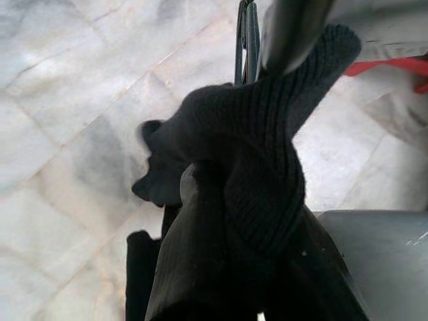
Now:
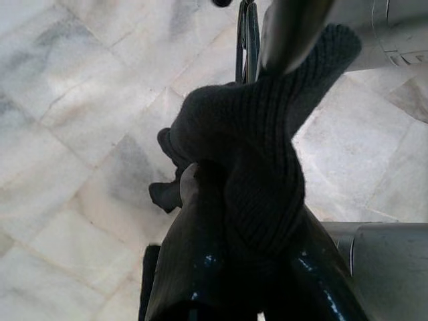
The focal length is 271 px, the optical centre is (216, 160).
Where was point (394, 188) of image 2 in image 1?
[363, 198]
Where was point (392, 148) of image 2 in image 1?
[364, 159]
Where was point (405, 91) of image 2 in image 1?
[381, 104]
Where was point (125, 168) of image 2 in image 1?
[95, 150]
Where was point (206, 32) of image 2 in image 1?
[196, 21]
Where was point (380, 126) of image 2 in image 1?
[355, 135]
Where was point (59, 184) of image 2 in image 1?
[19, 160]
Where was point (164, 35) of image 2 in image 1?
[151, 18]
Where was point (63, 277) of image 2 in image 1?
[13, 261]
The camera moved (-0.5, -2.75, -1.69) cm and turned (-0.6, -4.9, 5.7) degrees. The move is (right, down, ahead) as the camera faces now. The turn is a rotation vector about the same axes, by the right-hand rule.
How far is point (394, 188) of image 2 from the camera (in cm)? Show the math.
Same point in image 1: (363, 198)
Lens distortion: small
With the camera's turn undone = (363, 198) rotated by (0.6, 4.9, -5.7) degrees = (397, 180)
Parallax in y = 180 − 188 = -8 px, too small to triangulate
Depth by eye ≈ 80.3 cm
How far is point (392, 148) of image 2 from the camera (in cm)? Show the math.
Same point in image 1: (364, 159)
Lens distortion: small
With the camera's turn undone = (364, 159) rotated by (0.6, 4.9, -5.7) degrees = (395, 139)
Parallax in y = 139 − 148 = -9 px, too small to triangulate
Depth by eye ≈ 80.8 cm
